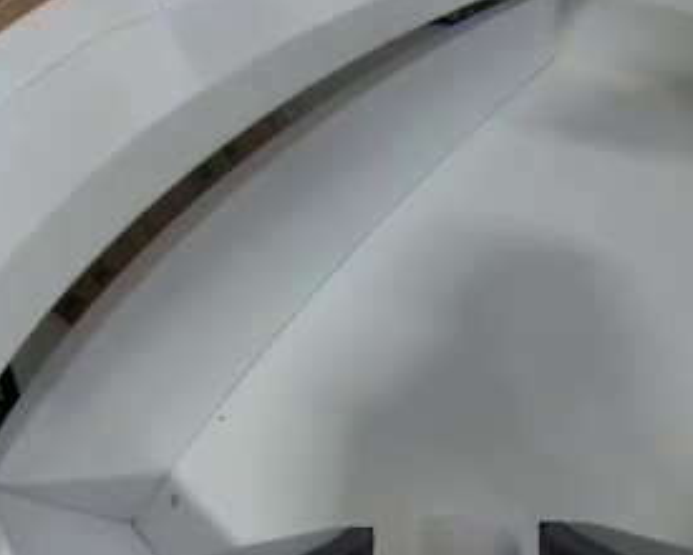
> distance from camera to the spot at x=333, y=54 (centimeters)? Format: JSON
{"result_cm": 11.4}
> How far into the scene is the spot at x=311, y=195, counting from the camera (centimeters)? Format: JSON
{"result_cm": 19.4}
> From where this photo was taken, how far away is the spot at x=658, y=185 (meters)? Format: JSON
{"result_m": 0.192}
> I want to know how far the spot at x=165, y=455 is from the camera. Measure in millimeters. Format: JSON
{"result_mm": 181}
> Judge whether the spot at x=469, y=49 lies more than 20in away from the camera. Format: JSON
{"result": false}
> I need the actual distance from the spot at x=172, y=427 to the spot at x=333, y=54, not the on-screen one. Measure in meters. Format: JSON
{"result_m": 0.174}
